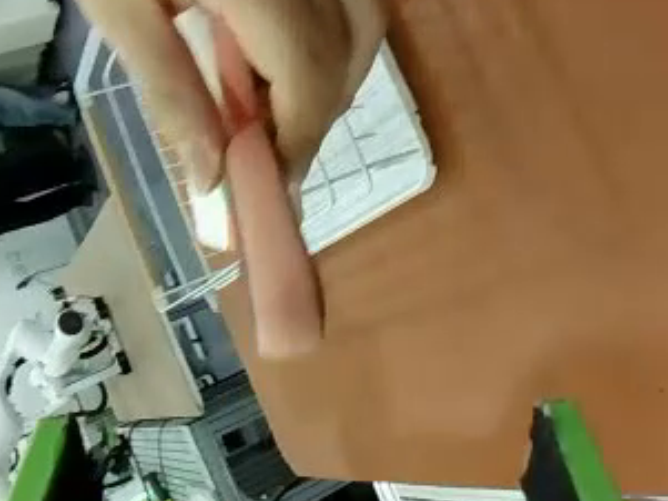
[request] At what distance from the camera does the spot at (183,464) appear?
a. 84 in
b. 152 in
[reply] a
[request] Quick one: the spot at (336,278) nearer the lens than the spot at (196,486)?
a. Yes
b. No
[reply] a
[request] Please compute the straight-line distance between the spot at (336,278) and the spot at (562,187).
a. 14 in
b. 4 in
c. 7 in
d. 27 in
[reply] a
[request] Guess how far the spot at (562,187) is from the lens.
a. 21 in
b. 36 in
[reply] a
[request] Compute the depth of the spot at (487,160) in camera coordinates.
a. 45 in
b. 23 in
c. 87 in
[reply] b
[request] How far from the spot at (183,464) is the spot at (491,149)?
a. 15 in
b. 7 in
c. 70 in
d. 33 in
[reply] c
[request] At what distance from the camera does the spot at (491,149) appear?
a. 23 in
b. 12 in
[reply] a
